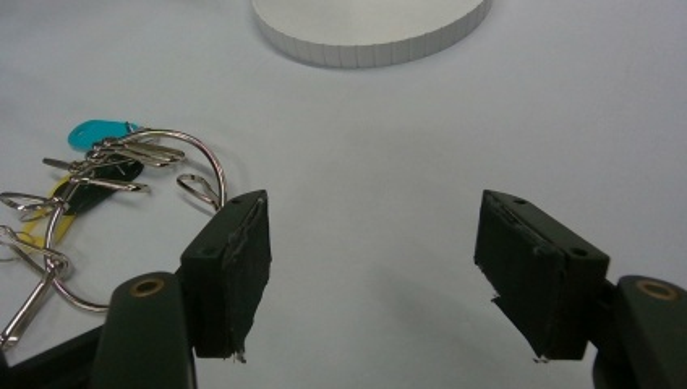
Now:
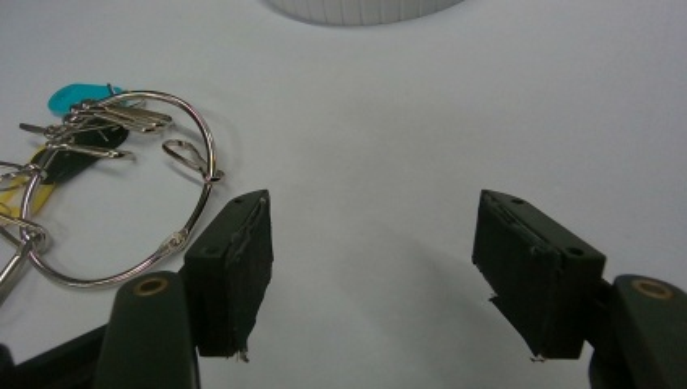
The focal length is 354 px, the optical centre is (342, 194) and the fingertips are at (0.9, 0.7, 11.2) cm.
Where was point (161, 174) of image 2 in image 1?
[174, 205]
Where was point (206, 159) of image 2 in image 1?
[217, 192]
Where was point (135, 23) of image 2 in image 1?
[148, 63]
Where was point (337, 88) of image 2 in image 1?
[338, 125]
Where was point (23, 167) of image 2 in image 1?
[48, 200]
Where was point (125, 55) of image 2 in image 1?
[139, 94]
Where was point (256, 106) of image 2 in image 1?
[262, 142]
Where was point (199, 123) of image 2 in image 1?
[210, 158]
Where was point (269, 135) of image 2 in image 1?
[275, 169]
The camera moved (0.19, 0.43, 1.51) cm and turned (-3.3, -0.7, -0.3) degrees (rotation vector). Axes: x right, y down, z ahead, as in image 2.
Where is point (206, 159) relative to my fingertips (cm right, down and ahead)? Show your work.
Match in image 1: (217, 192)
Lens distortion: small
With the camera's turn undone = (217, 192) rotated by (3.3, 0.7, 0.3) degrees = (222, 171)
Disparity in x = 222 − 206 = 16 px
Pixels from centre = 222 − 342 = -120 px
Depth = (focal length × move right − pixels from centre × move ahead) ÷ disparity = (354 × 0.19 − (-120) × 1.51) ÷ 16 = (67.26 − (-181.2)) ÷ 16 = 248.46 ÷ 16 = 15.5 cm
Right of the camera = (x − centre x) × depth ÷ focal length = (206 − 342) × 15.5 ÷ 354 = -6.0 cm
Down from the camera = (y − centre y) × depth ÷ focal length = (159 − 194) × 15.5 ÷ 354 = -1.5 cm
From the fingertips = (right, down, depth) − fingertips = (-6.0, -1.5, 15.5) − (0.9, 0.7, 11.2) = (-6.9, -2.2, 4.3) cm
Is that point where the fingertips would close? no
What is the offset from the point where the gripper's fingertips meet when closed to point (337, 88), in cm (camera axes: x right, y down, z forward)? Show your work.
Match in image 1: (338, 125)
Lens distortion: small
With the camera's turn undone = (338, 125) rotated by (3.3, 0.7, 0.3) degrees = (343, 104)
Disparity in y = 104 − 88 = 16 px
Pixels from centre = 104 − 194 = -90 px
Depth = (focal length × move down − pixels from centre × move ahead) ÷ disparity = (354 × 0.43 − (-90) × 1.51) ÷ 16 = (152.22 − (-135.9)) ÷ 16 = 288.12 ÷ 16 = 18.0 cm
Right of the camera = (x − centre x) × depth ÷ focal length = (337 − 342) × 18.0 ÷ 354 = -0.3 cm
Down from the camera = (y − centre y) × depth ÷ focal length = (88 − 194) × 18.0 ÷ 354 = -5.4 cm
From the fingertips = (right, down, depth) − fingertips = (-0.3, -5.4, 18.0) − (0.9, 0.7, 11.2) = (-1.2, -6.1, 6.8) cm
Is that point where the fingertips would close? no
